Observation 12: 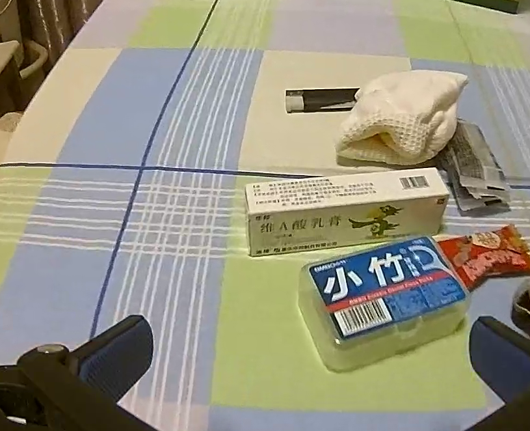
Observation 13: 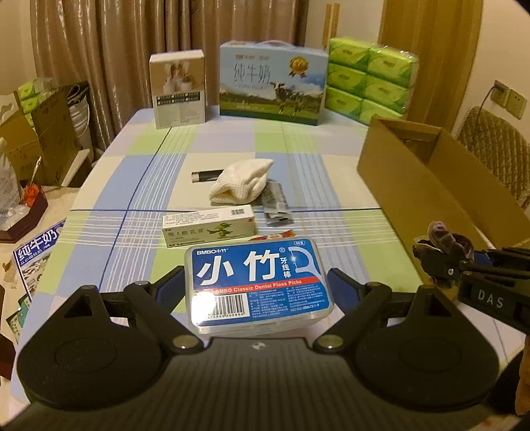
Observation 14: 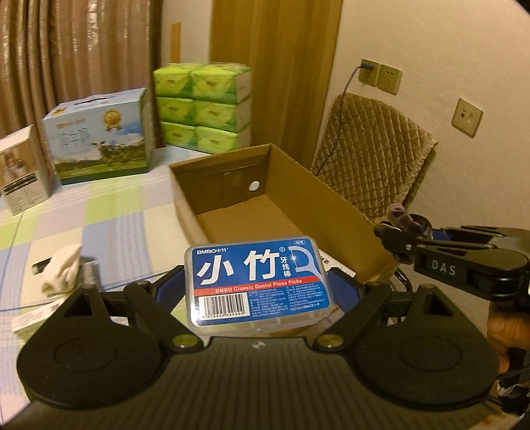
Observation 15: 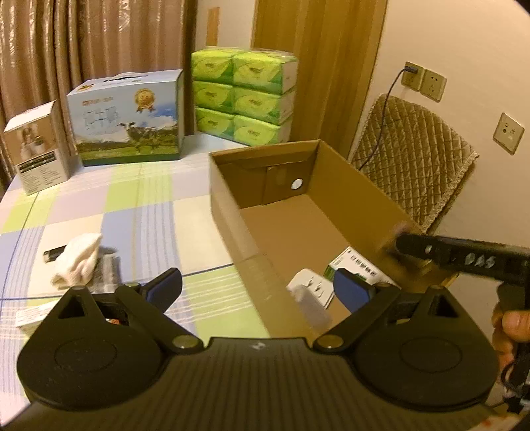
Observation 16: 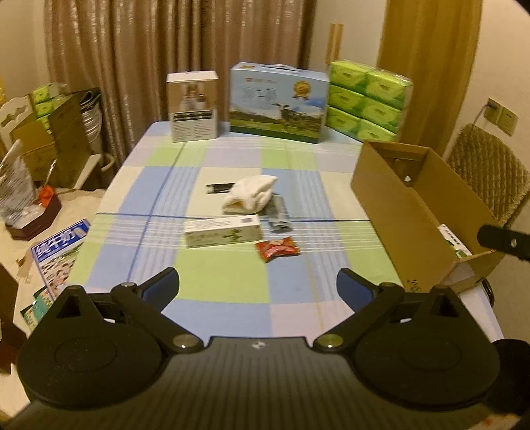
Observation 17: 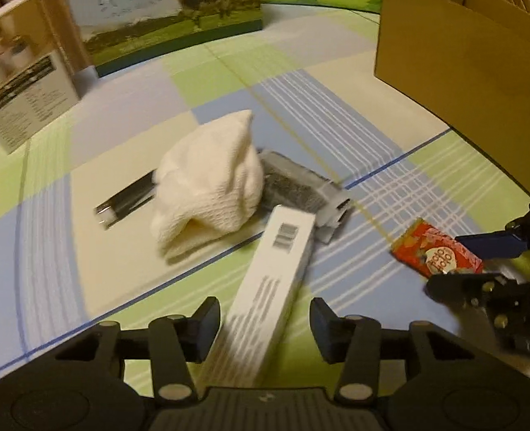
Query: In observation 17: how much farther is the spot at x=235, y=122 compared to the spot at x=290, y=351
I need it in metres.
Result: Approx. 0.042 m.
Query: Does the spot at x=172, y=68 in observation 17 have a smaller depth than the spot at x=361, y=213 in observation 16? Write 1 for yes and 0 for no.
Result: 1
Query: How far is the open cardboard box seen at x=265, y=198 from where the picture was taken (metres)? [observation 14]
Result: Approx. 0.567 m.
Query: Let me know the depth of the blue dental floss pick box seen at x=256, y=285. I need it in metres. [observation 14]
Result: Approx. 0.131 m.
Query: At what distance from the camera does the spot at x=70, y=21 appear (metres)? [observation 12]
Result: Approx. 1.518 m.
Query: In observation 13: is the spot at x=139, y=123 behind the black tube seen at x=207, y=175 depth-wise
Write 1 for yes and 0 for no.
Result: 1
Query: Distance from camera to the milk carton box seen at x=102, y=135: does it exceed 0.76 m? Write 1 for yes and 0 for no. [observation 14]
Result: 0
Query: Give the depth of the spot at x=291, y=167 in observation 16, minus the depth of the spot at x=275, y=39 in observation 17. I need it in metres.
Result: 0.207 m.
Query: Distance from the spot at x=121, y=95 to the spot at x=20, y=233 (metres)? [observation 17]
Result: Approx. 0.218 m.
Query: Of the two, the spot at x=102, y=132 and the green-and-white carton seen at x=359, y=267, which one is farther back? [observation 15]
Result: The spot at x=102, y=132.
